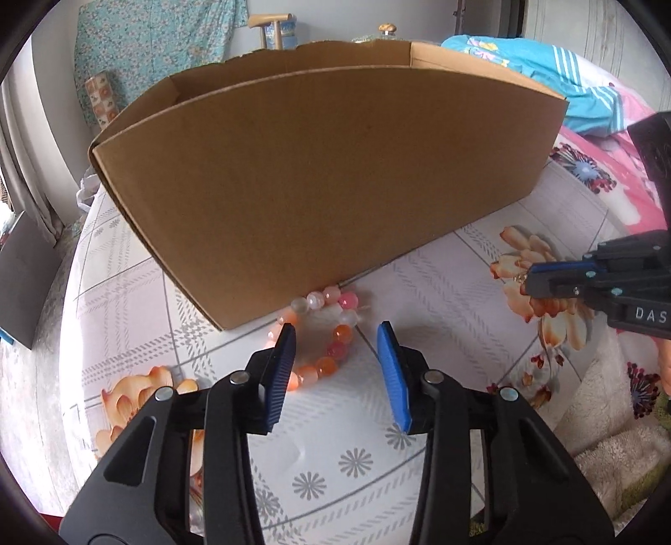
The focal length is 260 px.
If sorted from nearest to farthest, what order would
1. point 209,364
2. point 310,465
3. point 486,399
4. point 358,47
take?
point 486,399 < point 310,465 < point 209,364 < point 358,47

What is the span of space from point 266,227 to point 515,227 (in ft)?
0.635

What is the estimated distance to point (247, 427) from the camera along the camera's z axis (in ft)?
0.193

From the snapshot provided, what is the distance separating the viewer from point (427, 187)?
0.114 meters

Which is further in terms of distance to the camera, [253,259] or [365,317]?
[365,317]

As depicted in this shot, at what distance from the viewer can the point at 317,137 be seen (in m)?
0.070

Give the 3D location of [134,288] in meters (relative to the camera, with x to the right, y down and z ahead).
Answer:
(-0.147, 0.016, 0.144)

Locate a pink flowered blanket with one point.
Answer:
(604, 176)

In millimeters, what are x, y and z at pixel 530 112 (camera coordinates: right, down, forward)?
(115, -92, 99)

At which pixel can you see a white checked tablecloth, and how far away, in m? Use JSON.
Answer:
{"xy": [125, 292], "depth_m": 0.141}

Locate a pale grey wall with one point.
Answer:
(343, 25)

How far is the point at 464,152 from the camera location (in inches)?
4.13

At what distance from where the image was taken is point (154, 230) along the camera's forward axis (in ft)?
0.218

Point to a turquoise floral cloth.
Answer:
(154, 46)

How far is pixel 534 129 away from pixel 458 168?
8.3cm

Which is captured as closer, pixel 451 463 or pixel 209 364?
pixel 451 463

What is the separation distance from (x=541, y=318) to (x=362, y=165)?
14.7 cm

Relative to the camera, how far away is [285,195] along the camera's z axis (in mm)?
82

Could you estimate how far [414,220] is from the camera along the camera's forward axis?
13.2 cm

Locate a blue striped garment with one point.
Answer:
(540,66)

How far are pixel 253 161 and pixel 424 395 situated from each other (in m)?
0.088

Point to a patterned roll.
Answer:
[99,99]

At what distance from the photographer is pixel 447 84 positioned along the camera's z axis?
2.74 inches
